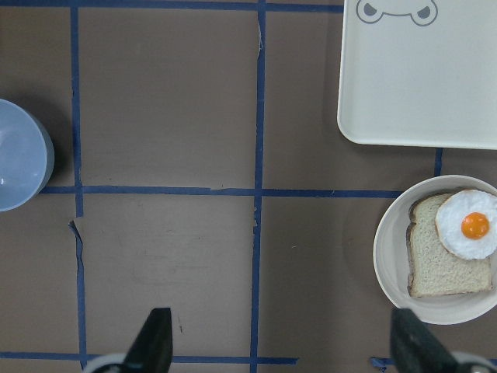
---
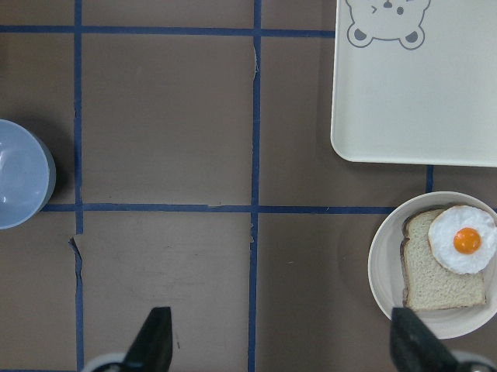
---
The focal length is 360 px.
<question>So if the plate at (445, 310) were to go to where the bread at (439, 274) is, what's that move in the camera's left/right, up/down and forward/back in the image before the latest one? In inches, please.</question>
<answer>left 0.6 in; up 2.1 in; back 0.4 in</answer>
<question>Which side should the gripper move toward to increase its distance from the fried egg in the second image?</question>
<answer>left</answer>
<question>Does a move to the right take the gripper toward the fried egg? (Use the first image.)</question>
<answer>yep</answer>
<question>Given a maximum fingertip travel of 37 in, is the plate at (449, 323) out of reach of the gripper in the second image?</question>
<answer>nope</answer>
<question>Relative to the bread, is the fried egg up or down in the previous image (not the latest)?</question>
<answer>up</answer>
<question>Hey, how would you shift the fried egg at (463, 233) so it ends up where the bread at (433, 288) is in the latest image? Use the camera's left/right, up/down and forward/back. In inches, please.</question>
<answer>left 1.3 in; down 3.0 in; forward 0.4 in</answer>
